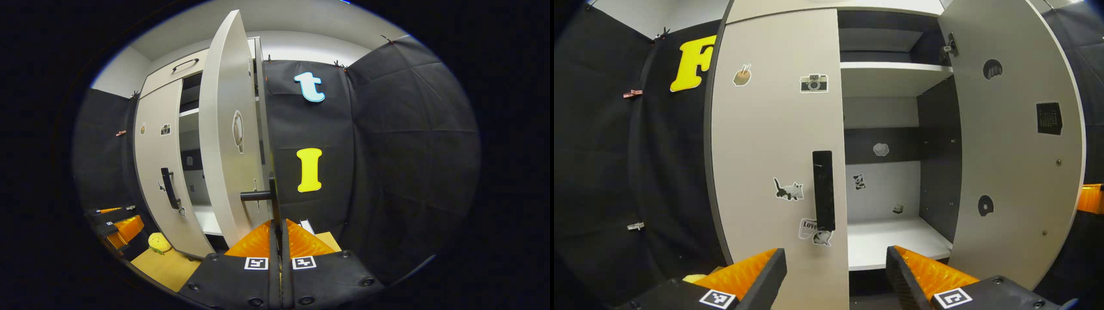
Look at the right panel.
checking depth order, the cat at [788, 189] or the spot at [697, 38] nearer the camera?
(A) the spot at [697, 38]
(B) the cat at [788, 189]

(B) the cat at [788, 189]

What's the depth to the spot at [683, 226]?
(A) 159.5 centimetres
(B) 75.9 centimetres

(B) 75.9 centimetres

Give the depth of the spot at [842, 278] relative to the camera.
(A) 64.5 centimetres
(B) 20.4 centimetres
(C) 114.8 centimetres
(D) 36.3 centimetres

(D) 36.3 centimetres

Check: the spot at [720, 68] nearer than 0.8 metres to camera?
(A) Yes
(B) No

(A) Yes

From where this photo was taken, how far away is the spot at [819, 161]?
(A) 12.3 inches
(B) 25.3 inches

(A) 12.3 inches

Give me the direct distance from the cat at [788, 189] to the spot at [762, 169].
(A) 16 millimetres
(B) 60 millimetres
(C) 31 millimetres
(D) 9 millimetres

(B) 60 millimetres

